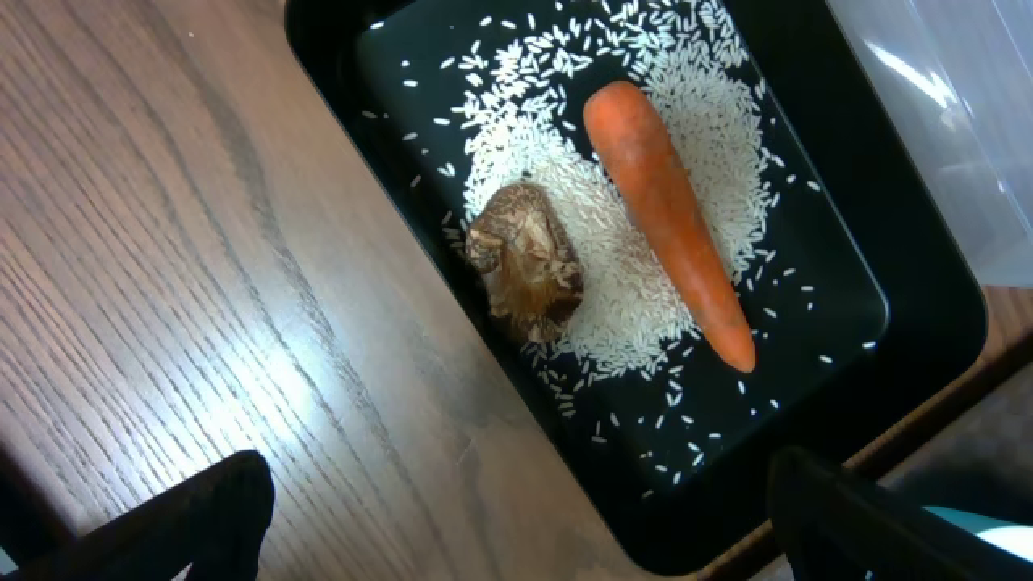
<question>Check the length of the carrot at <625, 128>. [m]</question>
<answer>I'd put the carrot at <625, 128> at 0.13 meters.</answer>
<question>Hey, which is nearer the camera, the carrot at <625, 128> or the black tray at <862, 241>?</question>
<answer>The nearer one is the carrot.</answer>
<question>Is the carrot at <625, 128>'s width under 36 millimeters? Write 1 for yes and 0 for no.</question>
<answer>1</answer>
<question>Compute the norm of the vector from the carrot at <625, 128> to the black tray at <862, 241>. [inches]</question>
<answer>The distance is about 5 inches.</answer>
